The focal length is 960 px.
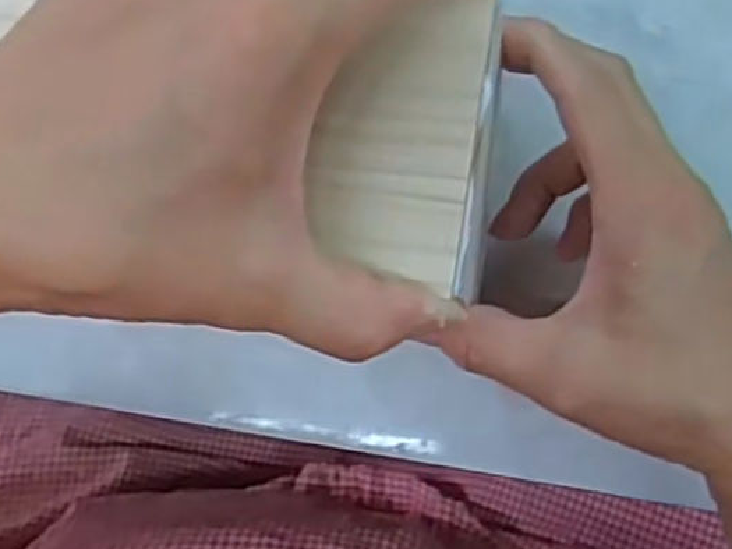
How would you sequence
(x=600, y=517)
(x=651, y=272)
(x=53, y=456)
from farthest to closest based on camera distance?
(x=53, y=456), (x=600, y=517), (x=651, y=272)

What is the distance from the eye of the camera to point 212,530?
1.432ft

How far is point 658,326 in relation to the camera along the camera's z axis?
0.276m

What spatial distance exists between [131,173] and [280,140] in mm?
33

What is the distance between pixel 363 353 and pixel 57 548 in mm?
250

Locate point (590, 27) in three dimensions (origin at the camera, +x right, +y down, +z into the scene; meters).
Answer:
(0.092, -0.102, 0.379)

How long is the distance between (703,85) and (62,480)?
36.4 centimetres

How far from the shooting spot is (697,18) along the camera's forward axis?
37.3cm

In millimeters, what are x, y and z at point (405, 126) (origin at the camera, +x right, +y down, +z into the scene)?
(11, -40, 255)

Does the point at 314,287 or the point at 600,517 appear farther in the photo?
the point at 600,517

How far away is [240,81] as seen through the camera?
0.686 feet

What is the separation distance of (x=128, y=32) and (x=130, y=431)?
0.366 m

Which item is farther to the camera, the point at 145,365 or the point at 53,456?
the point at 53,456

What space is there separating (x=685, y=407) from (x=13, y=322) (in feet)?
0.827

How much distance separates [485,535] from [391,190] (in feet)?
0.842

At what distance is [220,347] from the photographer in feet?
1.298

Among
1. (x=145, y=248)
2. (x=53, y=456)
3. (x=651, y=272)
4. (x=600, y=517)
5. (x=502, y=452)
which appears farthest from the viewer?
(x=53, y=456)

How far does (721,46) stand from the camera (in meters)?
0.370

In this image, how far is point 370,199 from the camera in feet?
0.836

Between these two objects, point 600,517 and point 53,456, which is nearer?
point 600,517

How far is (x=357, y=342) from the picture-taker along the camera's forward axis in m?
0.239

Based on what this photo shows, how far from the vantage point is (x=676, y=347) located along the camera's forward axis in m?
0.276

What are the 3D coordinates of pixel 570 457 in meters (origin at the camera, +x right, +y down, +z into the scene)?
(0.079, 0.070, 0.366)
